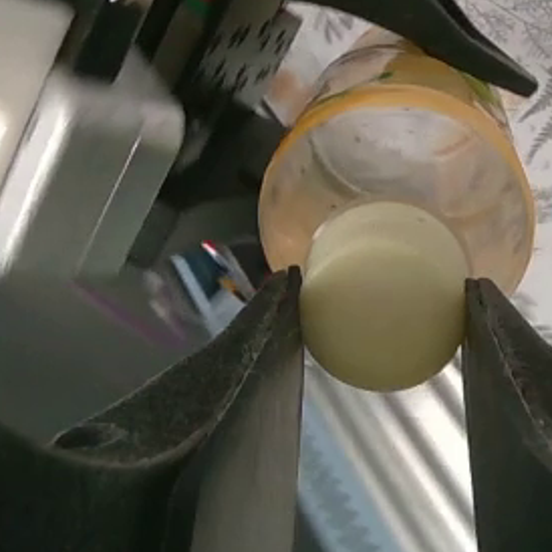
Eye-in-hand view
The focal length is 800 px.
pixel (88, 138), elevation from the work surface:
13.1in
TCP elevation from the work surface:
11.3in
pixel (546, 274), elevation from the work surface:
0.0in
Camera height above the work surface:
16.1in
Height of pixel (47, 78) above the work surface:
13.3in
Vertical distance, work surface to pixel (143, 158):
12.6in
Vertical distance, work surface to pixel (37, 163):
13.2in
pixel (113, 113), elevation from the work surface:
13.0in
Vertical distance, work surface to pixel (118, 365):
0.0in
